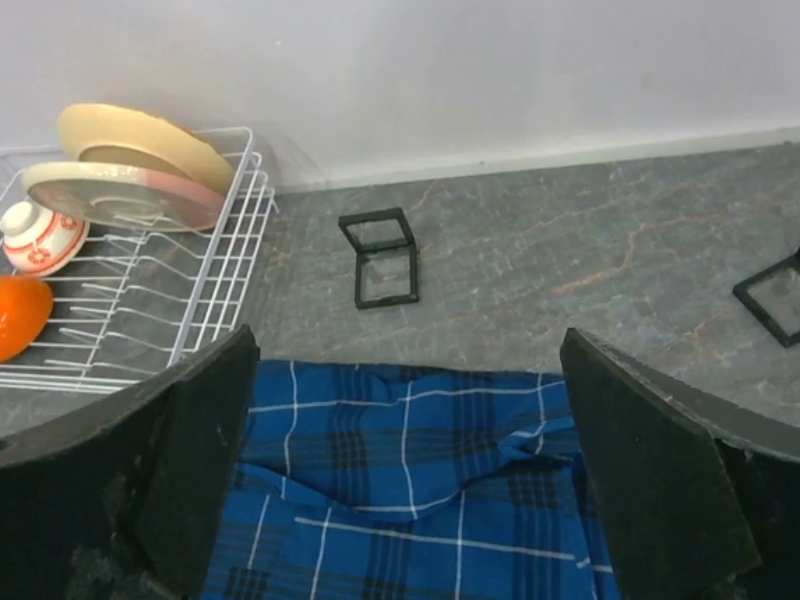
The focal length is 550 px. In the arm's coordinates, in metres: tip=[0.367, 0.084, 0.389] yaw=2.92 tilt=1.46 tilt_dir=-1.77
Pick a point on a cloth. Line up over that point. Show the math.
Cloth: at (391, 480)
Where the gripper would land: (514, 535)
Error right in the image ≈ -0.100 m
Error up in the image ≈ 0.046 m
Image right, in the arm's axes = (cos(yaw), sin(yaw)) = (cos(2.92), sin(2.92)) = (-0.976, 0.220)
Image up, in the arm's axes = (-sin(yaw), cos(yaw)) = (-0.220, -0.976)
Move = error right * image right + error up * image up = -0.100 * (-0.976, 0.220) + 0.046 * (-0.220, -0.976) = (0.087, -0.067) m
Target = tip + move = (0.367, 0.084) + (0.087, -0.067) = (0.454, 0.017) m
Length of the move = sqrt(0.087^2 + (-0.067)^2) = 0.110 m
Lined up to begin with (within 0.02 m)? 0.110 >= 0.02, so no
